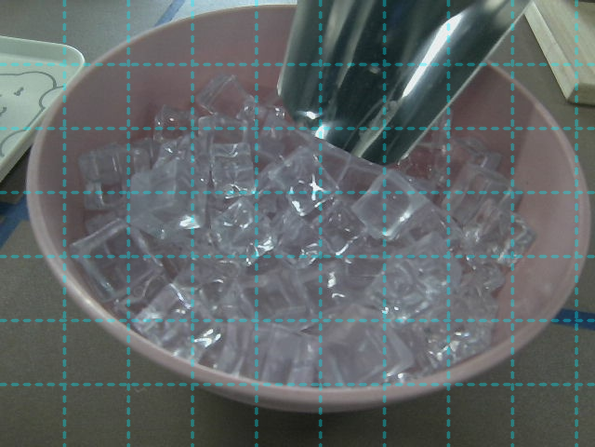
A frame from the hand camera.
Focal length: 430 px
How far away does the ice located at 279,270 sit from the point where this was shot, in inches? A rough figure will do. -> 7 in.
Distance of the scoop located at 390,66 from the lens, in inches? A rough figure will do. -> 7 in.
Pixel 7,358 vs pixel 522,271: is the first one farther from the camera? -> Yes.
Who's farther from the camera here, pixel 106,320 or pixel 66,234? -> Pixel 66,234.
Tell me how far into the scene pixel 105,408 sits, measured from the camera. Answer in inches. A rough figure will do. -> 7 in.
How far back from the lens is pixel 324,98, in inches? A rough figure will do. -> 8 in.
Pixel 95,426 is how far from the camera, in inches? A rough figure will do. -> 7 in.
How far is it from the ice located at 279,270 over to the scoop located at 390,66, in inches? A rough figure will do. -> 4 in.
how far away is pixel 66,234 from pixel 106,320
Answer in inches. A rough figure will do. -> 2 in.
